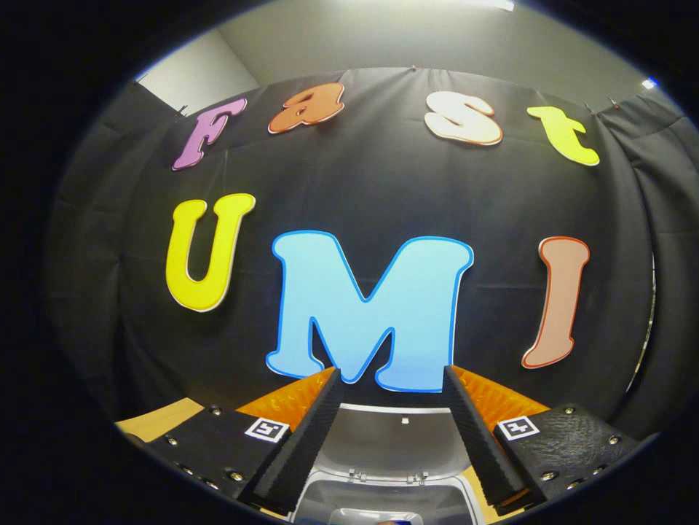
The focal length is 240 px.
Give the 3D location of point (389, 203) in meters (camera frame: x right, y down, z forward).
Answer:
(0.065, -0.114, 0.382)

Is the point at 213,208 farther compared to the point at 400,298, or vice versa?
the point at 213,208

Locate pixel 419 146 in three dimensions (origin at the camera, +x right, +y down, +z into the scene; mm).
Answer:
(128, -262, 392)

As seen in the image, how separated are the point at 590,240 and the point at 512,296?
0.257m

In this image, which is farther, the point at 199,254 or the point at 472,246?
the point at 199,254

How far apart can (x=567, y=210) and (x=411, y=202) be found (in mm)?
336

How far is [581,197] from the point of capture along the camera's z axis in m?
0.293

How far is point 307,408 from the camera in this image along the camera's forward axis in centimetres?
9.3

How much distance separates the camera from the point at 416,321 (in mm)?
330

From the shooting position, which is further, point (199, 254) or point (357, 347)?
point (199, 254)

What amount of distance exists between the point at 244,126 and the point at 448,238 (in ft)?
2.203

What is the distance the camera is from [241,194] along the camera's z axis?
0.463 m

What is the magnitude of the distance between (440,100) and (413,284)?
52.1 centimetres

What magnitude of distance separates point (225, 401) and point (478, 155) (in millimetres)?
891

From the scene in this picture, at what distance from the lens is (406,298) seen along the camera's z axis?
1.110 ft

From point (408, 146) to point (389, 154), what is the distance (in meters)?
0.042

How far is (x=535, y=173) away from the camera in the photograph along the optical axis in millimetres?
328

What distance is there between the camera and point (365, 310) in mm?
350

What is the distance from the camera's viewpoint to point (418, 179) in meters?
0.379

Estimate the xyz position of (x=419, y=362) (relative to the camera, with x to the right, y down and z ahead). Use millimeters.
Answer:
(104, 180, 322)

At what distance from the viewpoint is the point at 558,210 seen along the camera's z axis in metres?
0.306
